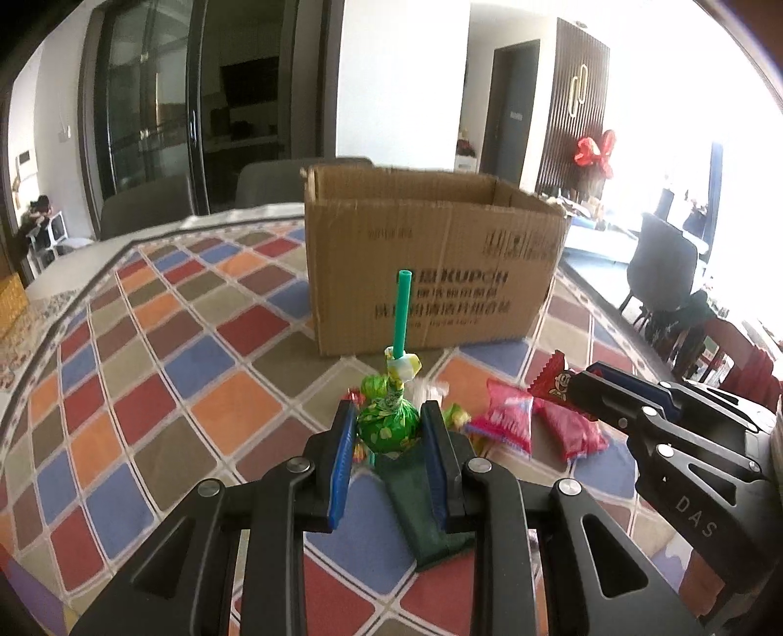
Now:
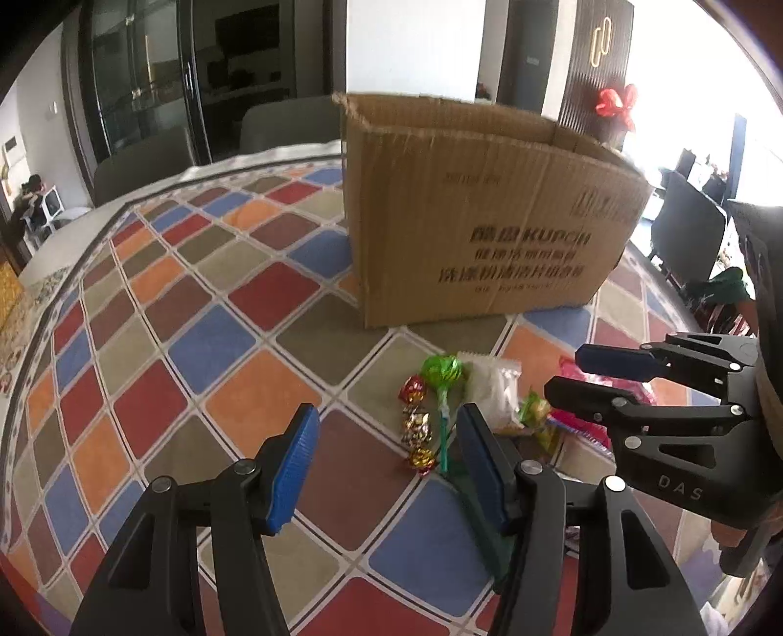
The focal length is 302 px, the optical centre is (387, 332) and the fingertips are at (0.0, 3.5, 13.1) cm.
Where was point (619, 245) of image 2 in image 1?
[542, 280]
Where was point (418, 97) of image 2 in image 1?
[372, 167]
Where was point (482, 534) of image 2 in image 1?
[405, 521]
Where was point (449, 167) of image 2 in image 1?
[371, 226]
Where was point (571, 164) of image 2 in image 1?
[474, 214]
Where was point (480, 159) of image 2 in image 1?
[393, 218]
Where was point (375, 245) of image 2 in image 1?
[322, 287]
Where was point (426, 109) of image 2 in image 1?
[373, 179]
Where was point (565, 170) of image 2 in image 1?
[469, 219]
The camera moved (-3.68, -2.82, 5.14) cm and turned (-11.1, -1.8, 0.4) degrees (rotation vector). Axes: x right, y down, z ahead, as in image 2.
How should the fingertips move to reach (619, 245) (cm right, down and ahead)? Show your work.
Match in image 1: (542, 280)
Lens distortion: too large to triangulate
Depth by eye ≈ 19.0 cm
Right of the camera ≈ 19.5 cm
Down from the camera ≈ -7.4 cm
From the fingertips = (right, down, depth) - fingertips = (19.5, -7.4, 19.0) - (0.0, 3.5, 13.1) = (19.5, -10.9, 5.9) cm
Between the fingers? no
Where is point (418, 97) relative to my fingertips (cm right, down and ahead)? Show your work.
Match in image 1: (372, 167)
Lens distortion: too large to triangulate
Depth by eye ≈ 20.5 cm
Right of the camera ≈ 2.7 cm
Down from the camera ≈ -20.8 cm
From the fingertips = (right, down, depth) - fingertips = (2.7, -20.8, 20.5) - (0.0, 3.5, 13.1) = (2.7, -24.3, 7.4) cm
Between the fingers? no
